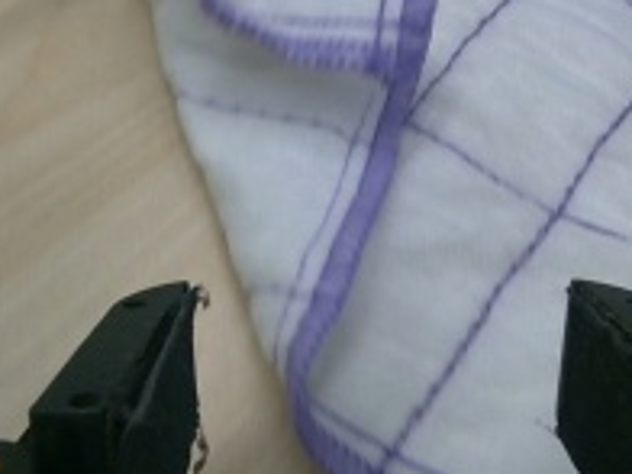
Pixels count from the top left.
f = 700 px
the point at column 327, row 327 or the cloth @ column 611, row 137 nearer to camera the point at column 327, row 327
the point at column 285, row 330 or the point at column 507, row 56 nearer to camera the point at column 285, row 330
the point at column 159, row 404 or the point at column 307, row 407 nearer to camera the point at column 159, row 404
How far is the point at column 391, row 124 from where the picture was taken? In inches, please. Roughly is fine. 7 in
